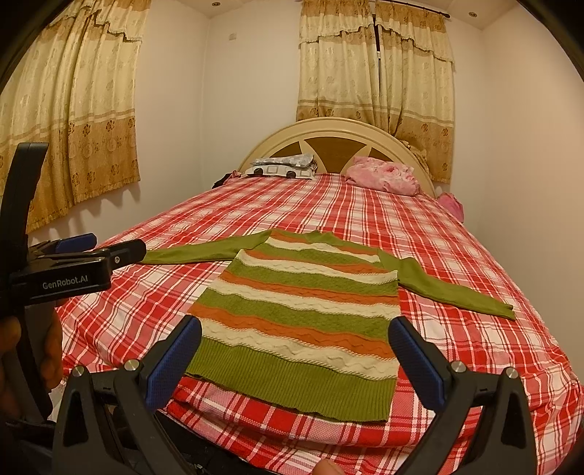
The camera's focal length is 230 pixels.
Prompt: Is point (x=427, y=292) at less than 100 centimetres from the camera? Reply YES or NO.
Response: YES

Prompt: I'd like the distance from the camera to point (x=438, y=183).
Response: The depth is 175.0 centimetres.

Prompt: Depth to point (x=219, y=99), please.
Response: Depth: 196.5 centimetres.

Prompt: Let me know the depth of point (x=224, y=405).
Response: I'd estimate 26.2 centimetres.

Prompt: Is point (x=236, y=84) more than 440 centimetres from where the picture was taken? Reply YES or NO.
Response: NO

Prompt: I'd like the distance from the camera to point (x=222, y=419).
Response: 25.3 centimetres.

